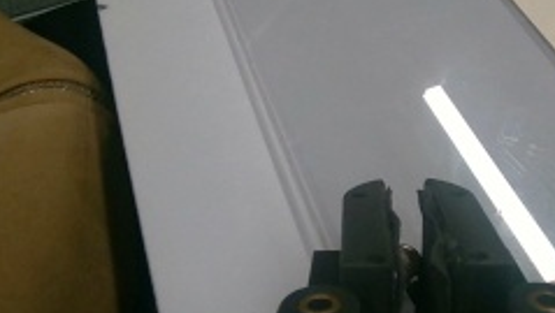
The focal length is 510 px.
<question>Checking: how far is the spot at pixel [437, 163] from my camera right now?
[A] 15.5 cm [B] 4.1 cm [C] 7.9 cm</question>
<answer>[A]</answer>
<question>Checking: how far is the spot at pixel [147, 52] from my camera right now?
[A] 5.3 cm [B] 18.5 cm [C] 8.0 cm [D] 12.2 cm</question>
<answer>[B]</answer>
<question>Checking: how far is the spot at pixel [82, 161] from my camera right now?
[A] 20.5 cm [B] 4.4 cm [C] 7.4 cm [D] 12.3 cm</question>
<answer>[A]</answer>
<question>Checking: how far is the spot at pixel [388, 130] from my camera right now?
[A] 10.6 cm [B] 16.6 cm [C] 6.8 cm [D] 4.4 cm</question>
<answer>[B]</answer>
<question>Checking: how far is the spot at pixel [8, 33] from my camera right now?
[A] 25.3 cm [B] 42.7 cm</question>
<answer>[A]</answer>
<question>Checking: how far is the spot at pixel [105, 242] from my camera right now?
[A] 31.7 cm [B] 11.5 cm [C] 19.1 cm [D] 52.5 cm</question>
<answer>[C]</answer>
